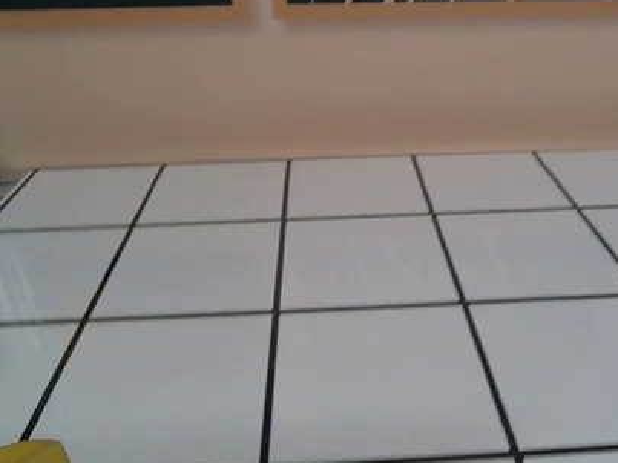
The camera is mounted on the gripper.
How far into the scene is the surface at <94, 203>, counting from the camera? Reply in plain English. Looks like 44.4 cm.
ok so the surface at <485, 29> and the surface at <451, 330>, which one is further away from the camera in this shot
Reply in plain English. The surface at <485, 29> is the more distant one.
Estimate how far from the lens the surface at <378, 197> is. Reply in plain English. Approximately 42.9 cm.
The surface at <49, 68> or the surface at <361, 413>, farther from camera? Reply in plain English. Looks like the surface at <49, 68>.
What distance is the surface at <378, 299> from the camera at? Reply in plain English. That's 32.5 cm.
